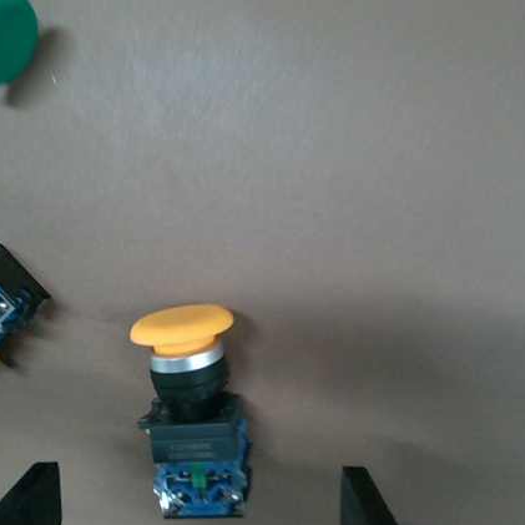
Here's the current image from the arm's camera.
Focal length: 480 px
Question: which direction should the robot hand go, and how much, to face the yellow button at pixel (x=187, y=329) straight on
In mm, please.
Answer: Left 6 mm, then up 49 mm.

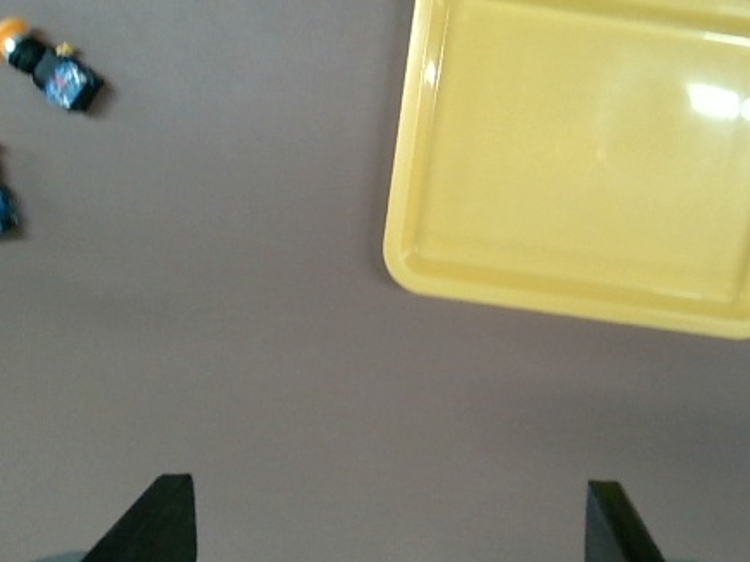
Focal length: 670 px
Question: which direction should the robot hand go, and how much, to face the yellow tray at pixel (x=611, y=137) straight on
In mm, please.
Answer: Right 155 mm, then up 108 mm.

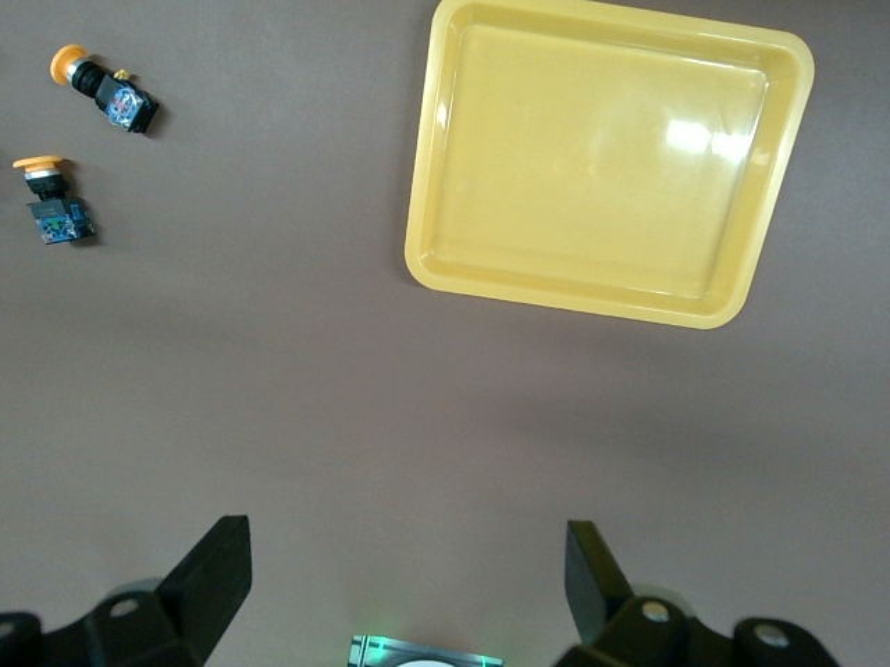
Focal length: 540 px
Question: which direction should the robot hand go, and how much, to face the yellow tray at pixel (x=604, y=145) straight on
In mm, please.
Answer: Right 161 mm, then up 199 mm.

